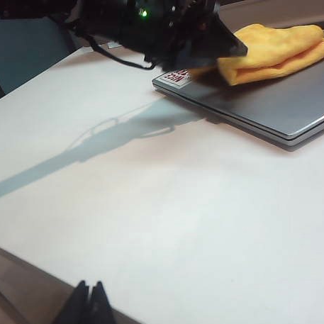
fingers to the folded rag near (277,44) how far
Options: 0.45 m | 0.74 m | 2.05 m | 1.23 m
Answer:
0.45 m
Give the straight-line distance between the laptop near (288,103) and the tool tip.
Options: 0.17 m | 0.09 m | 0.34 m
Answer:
0.34 m
